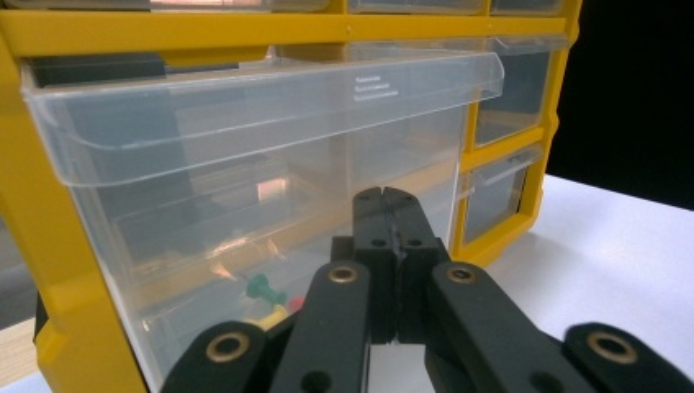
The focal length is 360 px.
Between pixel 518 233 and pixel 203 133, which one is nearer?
pixel 203 133

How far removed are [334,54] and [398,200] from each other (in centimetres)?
8.6

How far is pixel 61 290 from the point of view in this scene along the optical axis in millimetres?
117

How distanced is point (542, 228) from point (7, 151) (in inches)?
17.31

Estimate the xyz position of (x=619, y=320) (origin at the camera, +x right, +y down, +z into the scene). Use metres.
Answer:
(0.212, 0.096, 0.274)

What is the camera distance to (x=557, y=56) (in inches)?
12.19

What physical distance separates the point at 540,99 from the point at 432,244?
12.03 inches

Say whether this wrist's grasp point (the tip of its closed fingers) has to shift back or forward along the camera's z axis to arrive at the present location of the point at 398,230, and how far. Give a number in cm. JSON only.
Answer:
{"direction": "back", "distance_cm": 2.3}

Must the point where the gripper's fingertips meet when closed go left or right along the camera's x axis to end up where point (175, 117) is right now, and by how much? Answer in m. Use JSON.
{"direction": "left", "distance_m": 0.042}

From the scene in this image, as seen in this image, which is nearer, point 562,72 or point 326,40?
point 326,40

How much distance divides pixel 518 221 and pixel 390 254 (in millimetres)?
330

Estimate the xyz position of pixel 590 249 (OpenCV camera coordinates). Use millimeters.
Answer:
(248, 54, 359)

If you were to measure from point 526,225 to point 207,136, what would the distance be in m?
0.372

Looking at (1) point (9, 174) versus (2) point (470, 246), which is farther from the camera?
(2) point (470, 246)

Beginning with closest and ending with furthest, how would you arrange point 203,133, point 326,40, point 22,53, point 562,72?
point 203,133
point 22,53
point 326,40
point 562,72

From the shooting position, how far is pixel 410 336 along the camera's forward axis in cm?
8.4

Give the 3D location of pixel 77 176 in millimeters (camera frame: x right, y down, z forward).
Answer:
(-47, -4, 61)

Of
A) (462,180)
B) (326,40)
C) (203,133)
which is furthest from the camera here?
(462,180)

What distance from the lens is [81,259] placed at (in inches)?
4.64

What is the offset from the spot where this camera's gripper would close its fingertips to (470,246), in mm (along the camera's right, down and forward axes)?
(103, 38, 210)

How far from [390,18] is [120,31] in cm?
12.1

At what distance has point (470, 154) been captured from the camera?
10.68 inches

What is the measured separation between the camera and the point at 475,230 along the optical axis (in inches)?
13.06

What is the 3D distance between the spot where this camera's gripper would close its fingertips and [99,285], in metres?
0.098

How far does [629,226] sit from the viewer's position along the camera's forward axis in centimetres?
39.7

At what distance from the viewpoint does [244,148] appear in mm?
77

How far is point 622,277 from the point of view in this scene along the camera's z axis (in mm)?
321
